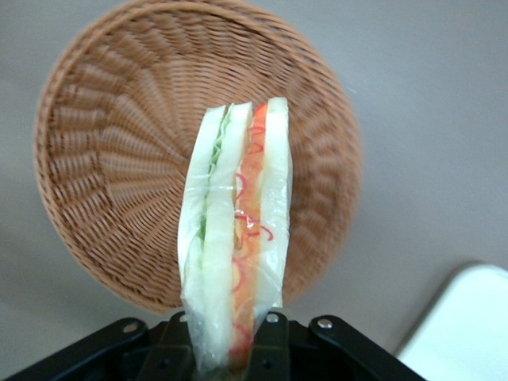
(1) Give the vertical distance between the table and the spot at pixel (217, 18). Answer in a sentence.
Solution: Relative to the table, the height of the spot at pixel (217, 18) is 2.1 in.
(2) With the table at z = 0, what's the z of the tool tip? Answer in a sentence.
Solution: The fingertips are 6.7 in off the table.
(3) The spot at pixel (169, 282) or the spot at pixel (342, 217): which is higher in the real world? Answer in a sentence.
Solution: The one that's higher is the spot at pixel (342, 217).
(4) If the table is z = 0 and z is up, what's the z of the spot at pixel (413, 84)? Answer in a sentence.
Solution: The spot at pixel (413, 84) is 0.0 in above the table.
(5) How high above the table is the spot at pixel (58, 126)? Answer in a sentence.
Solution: The spot at pixel (58, 126) is 1.9 in above the table.
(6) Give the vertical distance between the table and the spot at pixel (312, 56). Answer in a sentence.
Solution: Relative to the table, the height of the spot at pixel (312, 56) is 2.4 in.
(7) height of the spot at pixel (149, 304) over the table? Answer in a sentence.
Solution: The spot at pixel (149, 304) is 2.2 in above the table.
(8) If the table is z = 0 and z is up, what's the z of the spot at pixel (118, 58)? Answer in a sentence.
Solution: Relative to the table, the height of the spot at pixel (118, 58) is 1.4 in.
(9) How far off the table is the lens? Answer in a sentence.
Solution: The lens's height over the table is 12.4 in.
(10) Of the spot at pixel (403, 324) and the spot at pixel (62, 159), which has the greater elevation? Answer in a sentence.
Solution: Of the spot at pixel (403, 324) and the spot at pixel (62, 159), the spot at pixel (62, 159) is higher.
